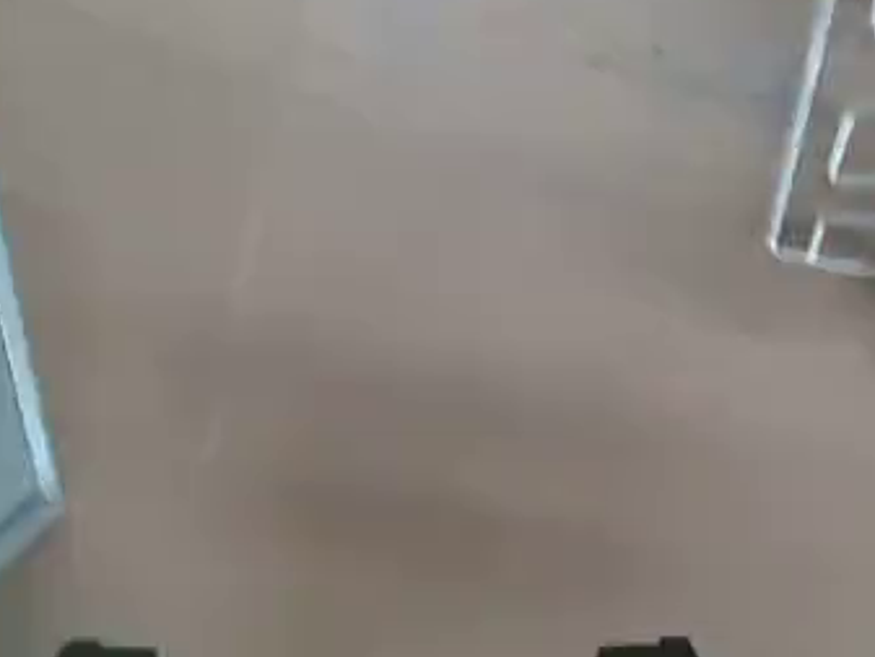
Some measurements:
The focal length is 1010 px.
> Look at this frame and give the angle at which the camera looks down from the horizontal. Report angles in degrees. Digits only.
80
